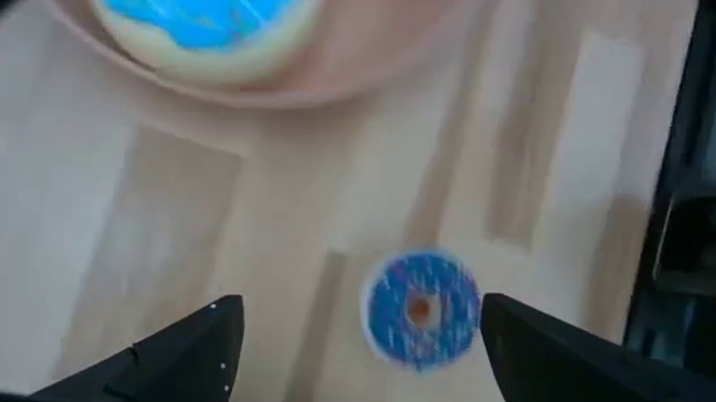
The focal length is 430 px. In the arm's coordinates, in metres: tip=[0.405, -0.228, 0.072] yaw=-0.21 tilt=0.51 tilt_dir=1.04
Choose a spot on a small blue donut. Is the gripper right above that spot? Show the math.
Small blue donut: pixel (421, 306)
Where the gripper would land: (324, 310)
Gap right in the picture ≈ 0.037 m
Gap up in the picture ≈ 0.002 m
Picture right, in the arm's axes = (cos(yaw), sin(yaw)) = (cos(-0.21), sin(-0.21)) = (0.978, -0.208)
Picture up, in the arm's axes = (-sin(yaw), cos(yaw)) = (0.208, 0.978)
Move = gap right × picture right + gap up × picture up = 0.037 × (0.978, -0.208) + 0.002 × (0.208, 0.978) = (0.037, -0.006) m
Target = tip + move = (0.405, -0.228) + (0.037, -0.006) = (0.442, -0.234) m
Distance to move = √(0.037² + (-0.006)²) = 0.037 m
Lined up (within 0.02 m)? 0.037 ≥ 0.02, so no
